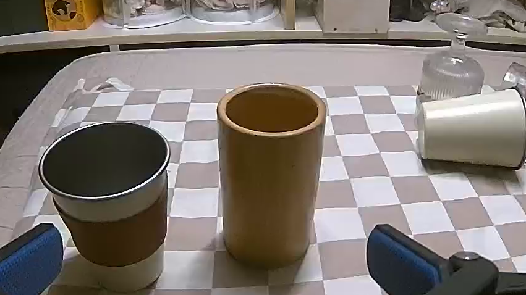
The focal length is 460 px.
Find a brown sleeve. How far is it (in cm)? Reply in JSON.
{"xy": [119, 240], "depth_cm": 28.1}
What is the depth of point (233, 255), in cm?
34.3
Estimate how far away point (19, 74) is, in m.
0.96
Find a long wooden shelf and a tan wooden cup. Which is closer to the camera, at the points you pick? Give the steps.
Long wooden shelf: pixel (237, 33), depth ~ 86.4 cm
Tan wooden cup: pixel (272, 173), depth ~ 28.7 cm
Depths: 28.7 < 86.4
Answer: tan wooden cup
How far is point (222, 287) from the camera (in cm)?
32.0
